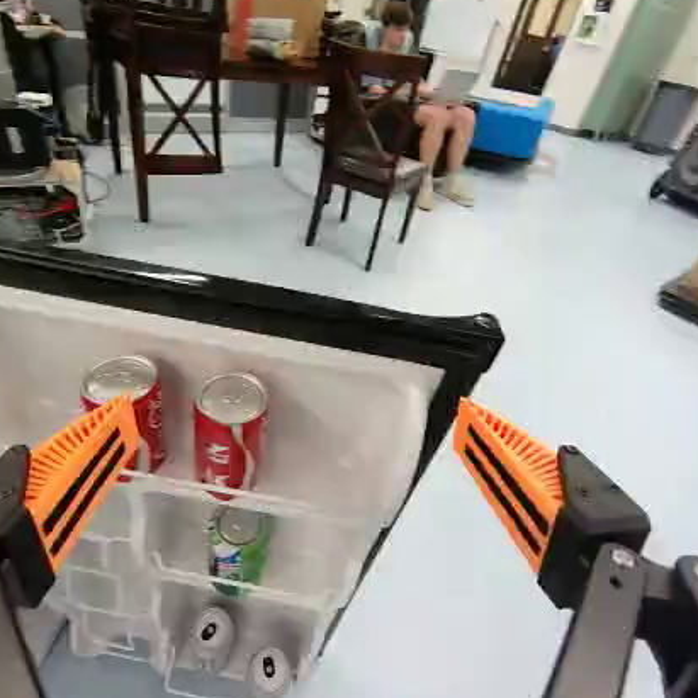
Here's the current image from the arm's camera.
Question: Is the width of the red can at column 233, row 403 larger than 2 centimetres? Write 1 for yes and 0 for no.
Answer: 1

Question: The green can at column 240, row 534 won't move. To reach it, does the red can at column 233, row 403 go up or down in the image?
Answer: down

